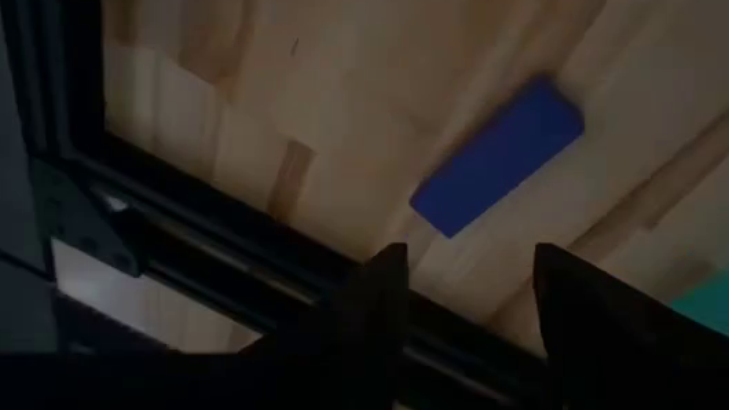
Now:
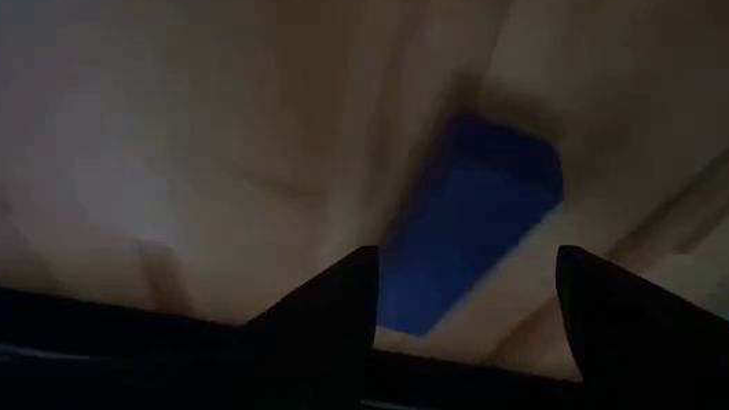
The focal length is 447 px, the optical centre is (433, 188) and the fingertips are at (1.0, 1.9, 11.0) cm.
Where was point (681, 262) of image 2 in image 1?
[648, 236]
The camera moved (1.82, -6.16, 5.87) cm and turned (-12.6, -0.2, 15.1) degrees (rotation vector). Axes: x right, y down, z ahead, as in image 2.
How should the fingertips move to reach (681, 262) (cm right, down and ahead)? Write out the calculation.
In image 1: (648, 236)
Lens distortion: small
Corrected for the turn = (648, 236) rotated by (12.6, 0.2, -15.1) degrees = (645, 79)
Parallax in y = 79 - 262 = -183 px
Pixels from centre = 79 - 188 = -109 px
Depth = (focal length * move down - pixels from centre * move ahead) / parallax = (447 * (-6.16) - (-109) * 5.87) / (-183) = (-2753.52 - (-639.83)) / (-183) = -2113.69 / (-183) = 11.6 cm
Right of the camera = (x - centre x) * depth / focal length = (681 - 433) * 11.6 / 447 = 6.4 cm
Down from the camera = (y - centre y) * depth / focal length = (262 - 188) * 11.6 / 447 = 1.9 cm
Offset = (right, down, depth) - fingertips = (6.4, 1.9, 11.6) - (1.0, 1.9, 11.0) = (5.4, 0.0, 0.6) cm
Between the fingers? no
